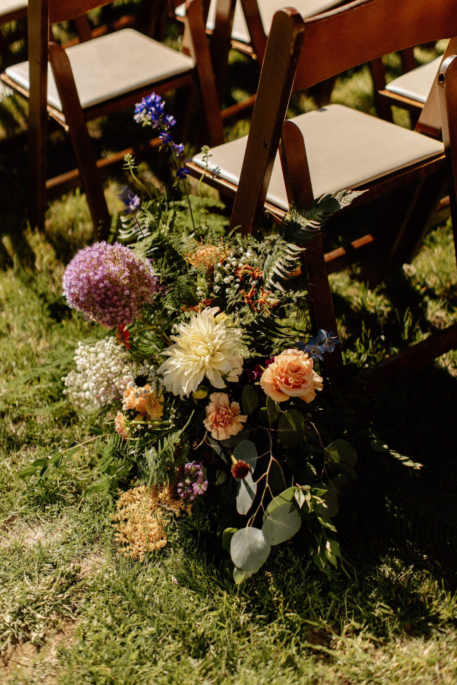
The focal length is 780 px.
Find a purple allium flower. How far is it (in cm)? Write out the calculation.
Pixel: (109, 284)
Endpoints: (65, 272), (153, 295)
Size in pixels = √((153 − 65)² + (295 − 272)²) = 91 px
Physical size ≈ 12.0 cm
Depth = focal length × physical size / size in pixels = 780 × 12.0 / 91 = 102.9 cm
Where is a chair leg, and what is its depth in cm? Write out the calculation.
Pixel: (314, 246)
Endpoints: (287, 121), (336, 382)
Size in pixels = √((336 − 287)² + (382 − 121)²) = 266 px
Physical size ≈ 37.7 cm
Depth = focal length × physical size / size in pixels = 780 × 37.7 / 266 = 110.5 cm
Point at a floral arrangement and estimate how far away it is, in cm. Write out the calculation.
Pixel: (214, 370)
Endpoints: (138, 107), (265, 559)
Size in pixels = √((265 − 138)² + (559 − 107)²) = 470 px
Physical size ≈ 66.1 cm
Depth = focal length × physical size / size in pixels = 780 × 66.1 / 470 = 109.7 cm
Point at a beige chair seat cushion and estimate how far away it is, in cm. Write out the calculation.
Pixel: (334, 152)
Endpoints: (195, 162), (441, 144)
Size in pixels = √((441 − 195)² + (162 − 144)²) = 247 px
Physical size ≈ 38.3 cm
Depth = focal length × physical size / size in pixels = 780 × 38.3 / 247 = 120.9 cm
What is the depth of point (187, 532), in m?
1.12
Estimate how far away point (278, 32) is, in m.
0.94
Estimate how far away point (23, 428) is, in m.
1.30
